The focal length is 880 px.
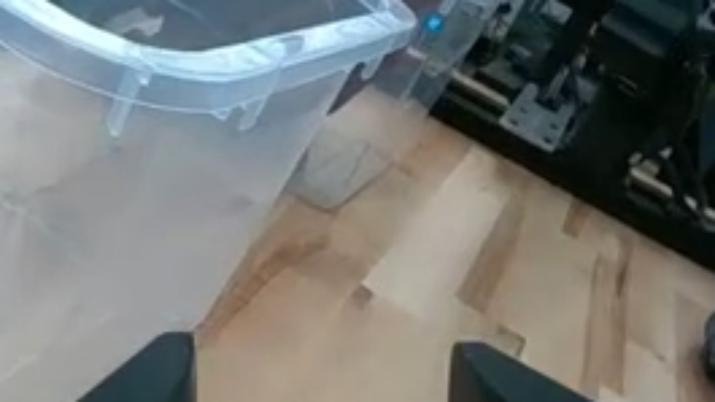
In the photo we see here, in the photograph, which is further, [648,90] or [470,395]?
[648,90]

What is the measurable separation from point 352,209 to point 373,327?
0.115 m

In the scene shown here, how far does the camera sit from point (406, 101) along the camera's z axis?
0.557 metres

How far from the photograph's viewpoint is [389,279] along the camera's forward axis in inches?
17.98

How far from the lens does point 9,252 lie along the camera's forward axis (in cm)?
21.2

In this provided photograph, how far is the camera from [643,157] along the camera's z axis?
2.380 ft

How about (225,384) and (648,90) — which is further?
(648,90)

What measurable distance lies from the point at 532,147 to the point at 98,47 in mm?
560

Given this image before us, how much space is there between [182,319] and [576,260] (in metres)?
0.333

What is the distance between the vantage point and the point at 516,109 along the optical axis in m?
0.748

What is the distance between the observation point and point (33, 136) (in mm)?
193

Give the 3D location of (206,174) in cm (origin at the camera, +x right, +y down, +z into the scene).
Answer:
(-4.3, -0.7, 24.1)

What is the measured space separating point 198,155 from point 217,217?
5.5 cm

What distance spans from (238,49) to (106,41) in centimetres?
4.7

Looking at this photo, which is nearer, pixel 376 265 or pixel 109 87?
pixel 109 87

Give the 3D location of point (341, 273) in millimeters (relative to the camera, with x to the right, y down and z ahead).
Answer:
(-9, 37, 439)

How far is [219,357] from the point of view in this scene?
342 millimetres

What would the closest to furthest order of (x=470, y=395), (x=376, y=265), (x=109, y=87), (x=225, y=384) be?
(x=470, y=395) → (x=109, y=87) → (x=225, y=384) → (x=376, y=265)

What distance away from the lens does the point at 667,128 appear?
0.722 meters

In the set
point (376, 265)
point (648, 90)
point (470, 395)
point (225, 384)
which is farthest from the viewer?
point (648, 90)

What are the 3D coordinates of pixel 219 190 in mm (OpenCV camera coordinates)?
(-42, -3, 260)

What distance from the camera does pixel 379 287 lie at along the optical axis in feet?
1.457

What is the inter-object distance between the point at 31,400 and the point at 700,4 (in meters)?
0.587
